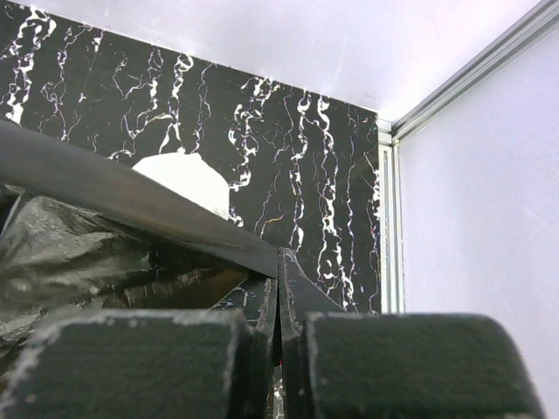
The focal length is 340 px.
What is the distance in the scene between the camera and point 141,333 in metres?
0.033

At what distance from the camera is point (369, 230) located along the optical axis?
596mm

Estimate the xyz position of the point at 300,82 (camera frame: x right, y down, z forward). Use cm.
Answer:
(3.1, -24.0, 62.6)

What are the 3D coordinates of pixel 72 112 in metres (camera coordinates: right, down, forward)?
(-0.303, -0.146, 0.488)

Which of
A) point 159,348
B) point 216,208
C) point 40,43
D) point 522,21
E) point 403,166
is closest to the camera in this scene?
point 159,348

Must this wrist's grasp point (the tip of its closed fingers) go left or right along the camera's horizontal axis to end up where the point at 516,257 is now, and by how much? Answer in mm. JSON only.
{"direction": "right", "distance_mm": 299}

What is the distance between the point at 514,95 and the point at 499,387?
0.568 meters

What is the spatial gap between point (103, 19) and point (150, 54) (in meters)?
0.081

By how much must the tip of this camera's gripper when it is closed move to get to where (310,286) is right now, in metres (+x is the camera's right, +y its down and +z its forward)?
(0.010, 0.002, -0.049)

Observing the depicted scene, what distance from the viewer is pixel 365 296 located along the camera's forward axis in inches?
21.87

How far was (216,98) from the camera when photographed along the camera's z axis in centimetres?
57.2

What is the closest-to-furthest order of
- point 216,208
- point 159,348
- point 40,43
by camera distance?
1. point 159,348
2. point 216,208
3. point 40,43

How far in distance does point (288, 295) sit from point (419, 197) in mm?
584

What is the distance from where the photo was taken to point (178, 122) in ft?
1.762

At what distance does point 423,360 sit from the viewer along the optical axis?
3.2cm

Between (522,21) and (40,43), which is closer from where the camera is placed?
(522,21)

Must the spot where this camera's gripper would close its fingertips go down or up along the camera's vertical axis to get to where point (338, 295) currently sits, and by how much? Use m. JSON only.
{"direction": "down", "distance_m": 0.111}

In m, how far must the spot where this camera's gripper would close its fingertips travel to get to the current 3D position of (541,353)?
0.403

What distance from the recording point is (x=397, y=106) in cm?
66.9

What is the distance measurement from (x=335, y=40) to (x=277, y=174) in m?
0.228

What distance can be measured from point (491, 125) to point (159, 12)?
522 mm

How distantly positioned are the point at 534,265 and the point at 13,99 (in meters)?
0.714

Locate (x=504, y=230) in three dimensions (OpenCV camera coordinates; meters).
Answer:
(0.297, 0.022, 0.454)

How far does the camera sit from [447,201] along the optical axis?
0.555m

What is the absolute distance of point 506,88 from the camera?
488 millimetres

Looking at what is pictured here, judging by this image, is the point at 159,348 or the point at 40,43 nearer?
the point at 159,348
